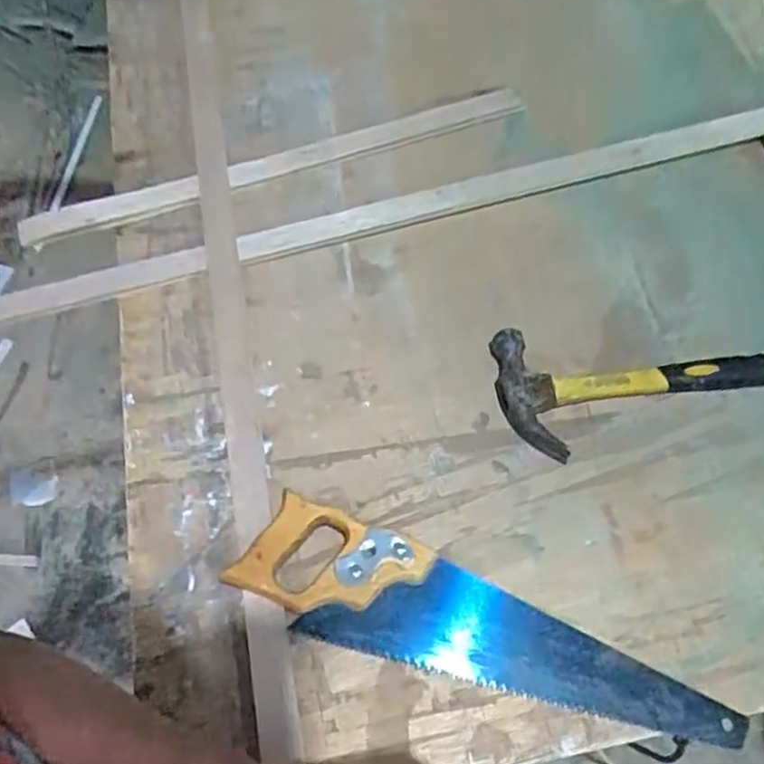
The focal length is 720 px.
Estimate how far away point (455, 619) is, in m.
0.545
